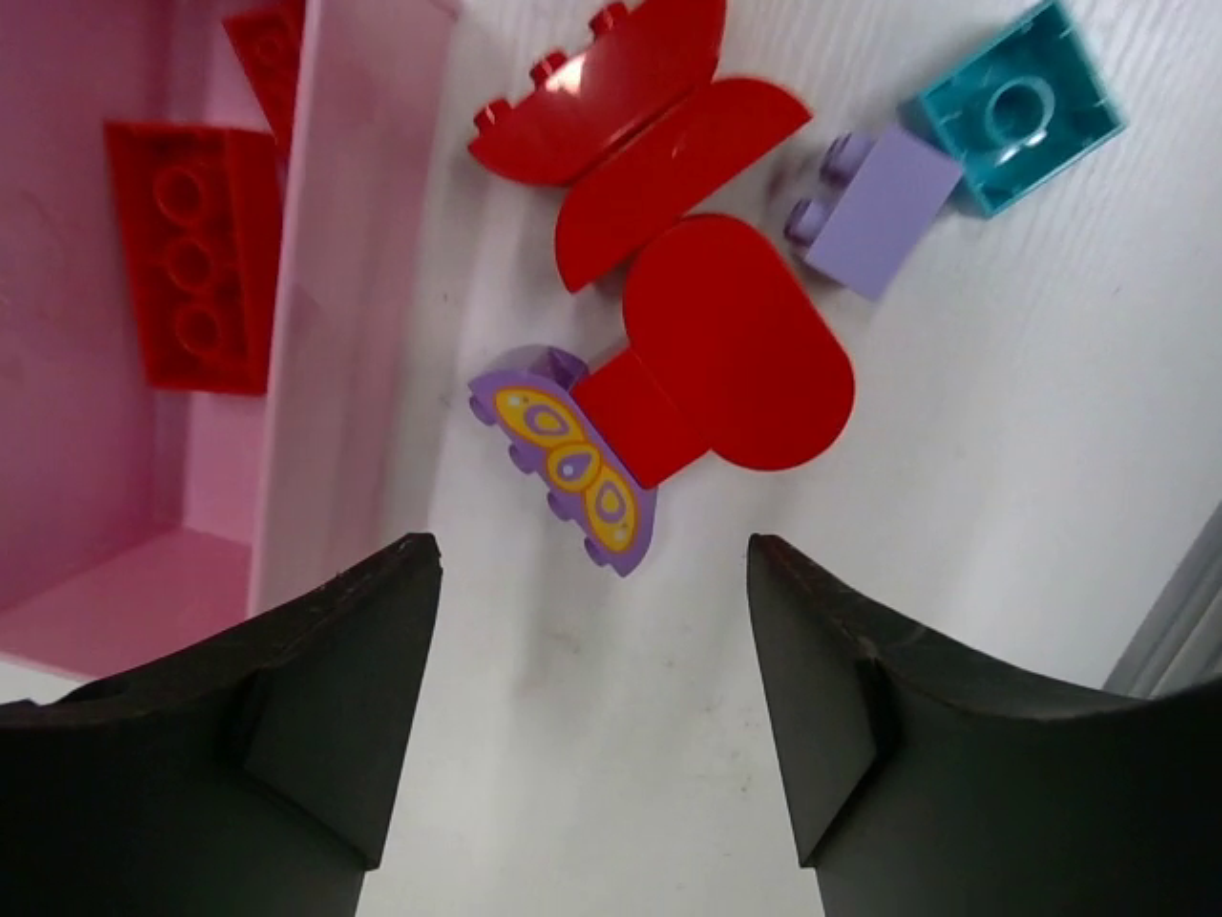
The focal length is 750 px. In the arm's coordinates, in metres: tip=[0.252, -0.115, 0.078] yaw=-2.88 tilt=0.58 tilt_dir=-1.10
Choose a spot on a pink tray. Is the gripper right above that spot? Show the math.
Pink tray: pixel (163, 514)
Where the gripper would land: (613, 485)
Error right in the picture ≈ -0.143 m
Error up in the picture ≈ -0.022 m
Picture right, in the arm's axes = (cos(yaw), sin(yaw)) = (cos(-2.88), sin(-2.88)) = (-0.966, -0.259)
Picture up, in the arm's axes = (-sin(yaw), cos(yaw)) = (0.259, -0.966)
Move = error right * picture right + error up * picture up = -0.143 * (-0.966, -0.259) + (-0.022) * (0.259, -0.966) = (0.132, 0.058) m
Target = tip + move = (0.252, -0.115) + (0.132, 0.058) = (0.384, -0.057) m
Distance to move = sqrt(0.132^2 + 0.058^2) = 0.144 m
Lined up (within 0.02 m)? 0.144 >= 0.02, so no
